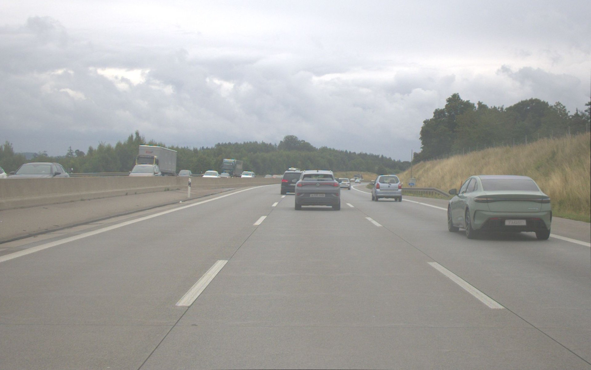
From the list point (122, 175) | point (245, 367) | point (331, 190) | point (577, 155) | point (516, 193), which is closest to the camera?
point (245, 367)

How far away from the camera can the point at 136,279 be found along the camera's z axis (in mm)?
14567

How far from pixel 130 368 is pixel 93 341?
127 cm

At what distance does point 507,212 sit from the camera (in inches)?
870

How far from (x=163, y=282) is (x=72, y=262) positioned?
3.49 metres

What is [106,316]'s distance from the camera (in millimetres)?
10963

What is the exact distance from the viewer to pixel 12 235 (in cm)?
2320

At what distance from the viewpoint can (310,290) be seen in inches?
529

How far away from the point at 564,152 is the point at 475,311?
5921 cm

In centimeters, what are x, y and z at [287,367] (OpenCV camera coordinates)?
(-5, 144, 823)

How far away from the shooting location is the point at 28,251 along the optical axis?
62.1 feet

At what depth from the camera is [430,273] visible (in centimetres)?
1577

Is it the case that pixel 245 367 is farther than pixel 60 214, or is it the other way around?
pixel 60 214

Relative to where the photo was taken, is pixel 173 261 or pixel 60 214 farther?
pixel 60 214

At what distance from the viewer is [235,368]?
8120mm

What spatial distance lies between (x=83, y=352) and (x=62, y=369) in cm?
75

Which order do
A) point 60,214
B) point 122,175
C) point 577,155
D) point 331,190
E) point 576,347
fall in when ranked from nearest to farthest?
point 576,347 < point 60,214 < point 331,190 < point 122,175 < point 577,155

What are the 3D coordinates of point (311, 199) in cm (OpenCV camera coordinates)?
(66, 68, 4023)

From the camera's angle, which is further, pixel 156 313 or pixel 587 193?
pixel 587 193

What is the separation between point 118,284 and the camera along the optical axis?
13979 mm

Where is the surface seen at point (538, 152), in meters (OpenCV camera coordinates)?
(17.89, -2.05, 76.96)

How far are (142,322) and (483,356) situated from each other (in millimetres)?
3537

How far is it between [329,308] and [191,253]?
7423mm
